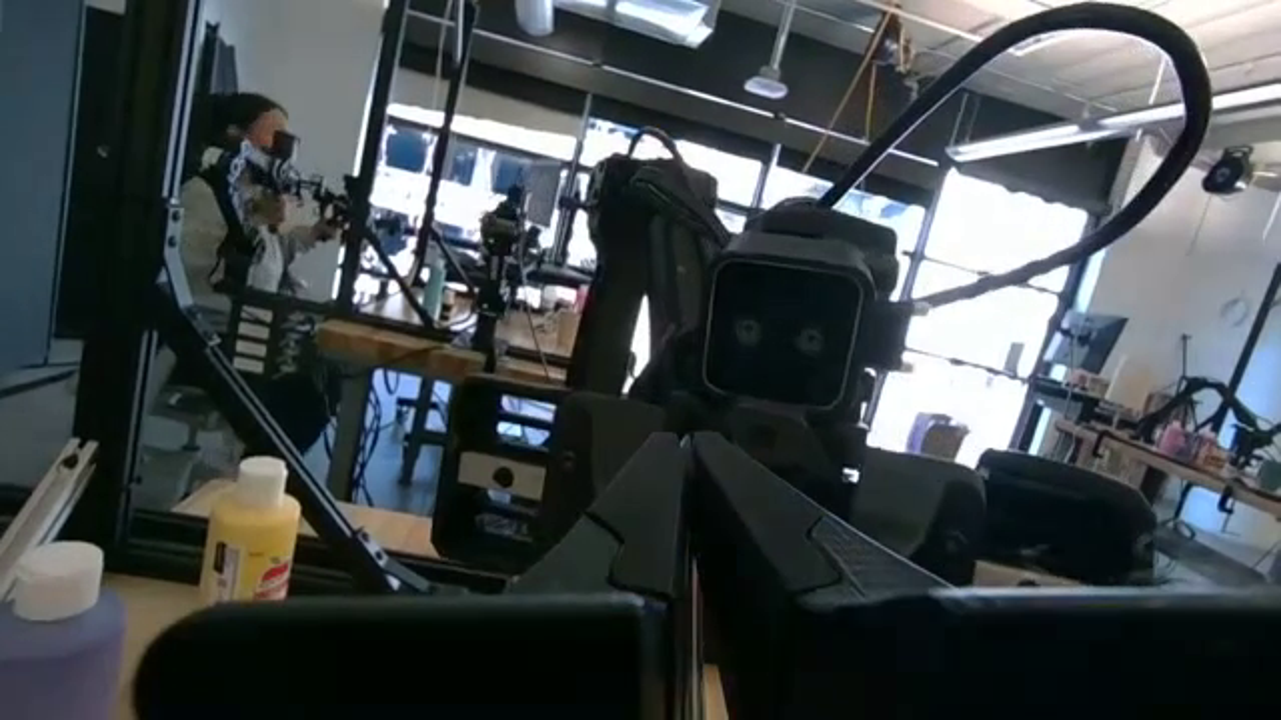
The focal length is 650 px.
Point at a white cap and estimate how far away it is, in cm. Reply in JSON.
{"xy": [61, 569], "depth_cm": 27.4}
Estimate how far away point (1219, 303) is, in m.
3.673
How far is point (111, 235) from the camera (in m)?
0.472
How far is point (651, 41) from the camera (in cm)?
430.9
